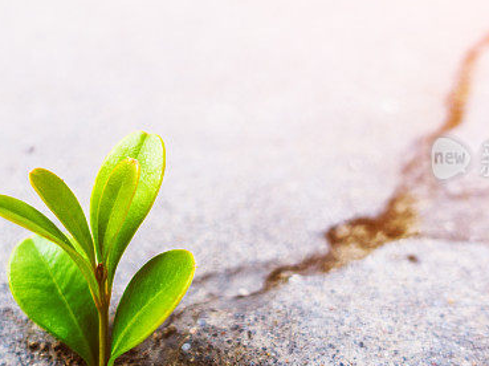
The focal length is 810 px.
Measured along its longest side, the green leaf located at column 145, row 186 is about 0.03 m.
